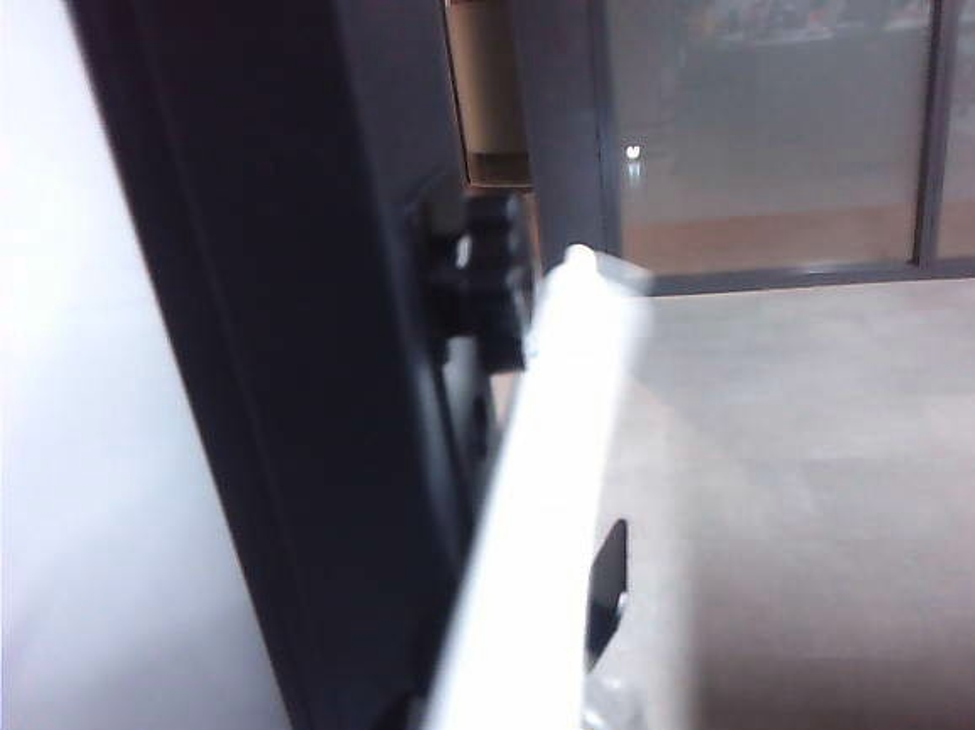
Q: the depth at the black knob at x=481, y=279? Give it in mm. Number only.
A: 91
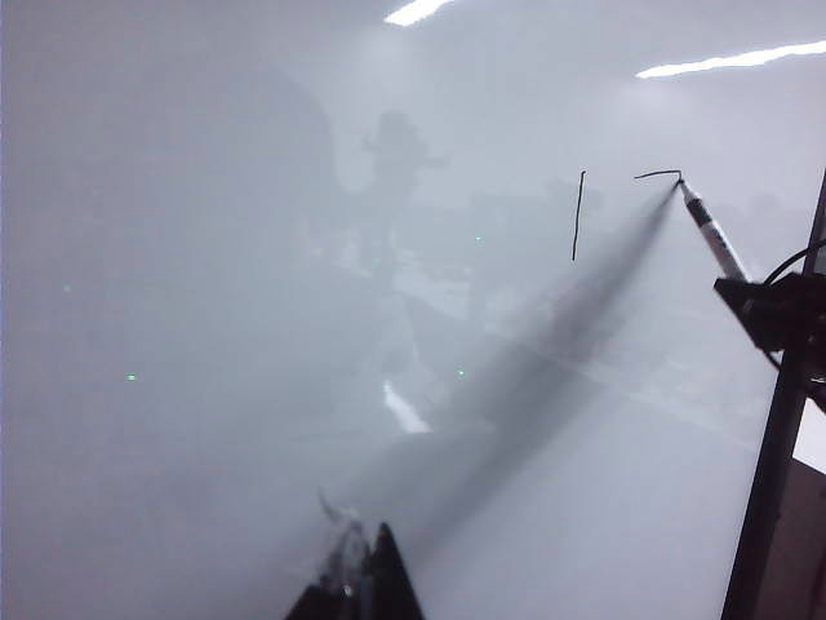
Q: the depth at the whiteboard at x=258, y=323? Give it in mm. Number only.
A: 386
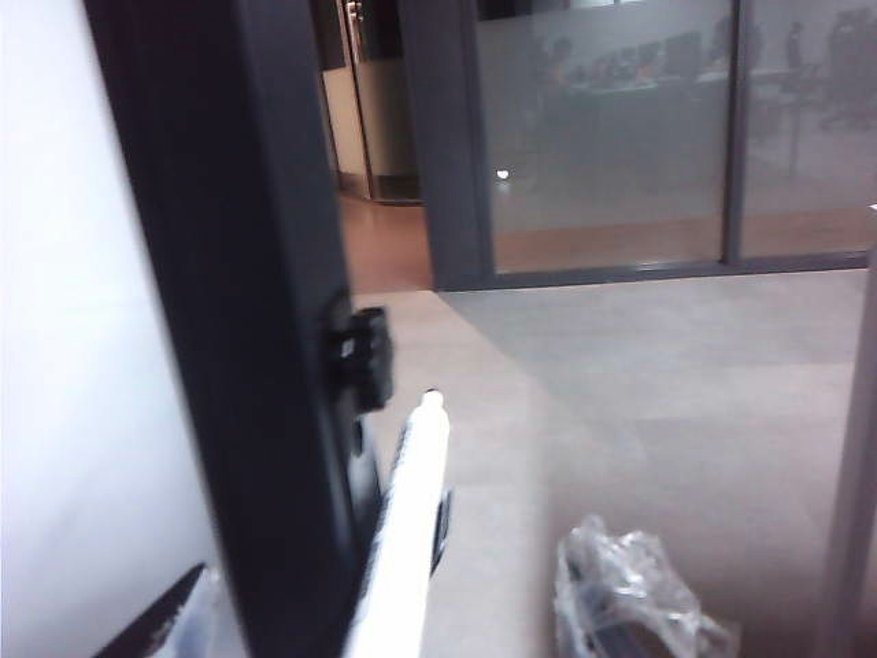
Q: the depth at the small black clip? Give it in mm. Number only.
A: 131
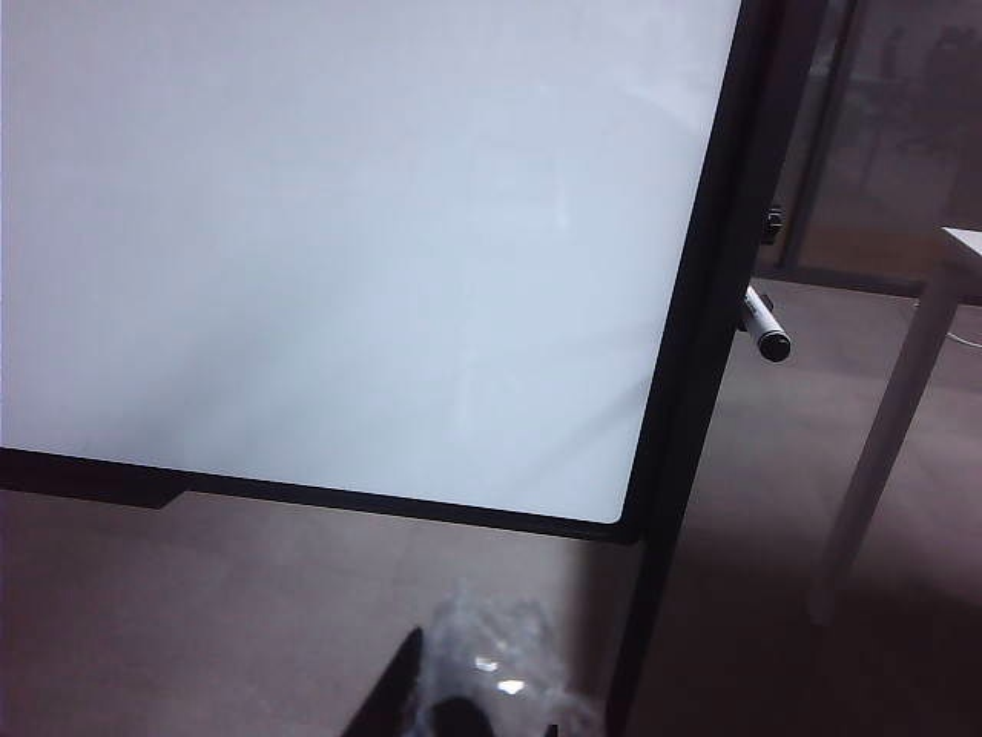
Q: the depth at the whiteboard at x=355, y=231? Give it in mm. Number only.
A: 411
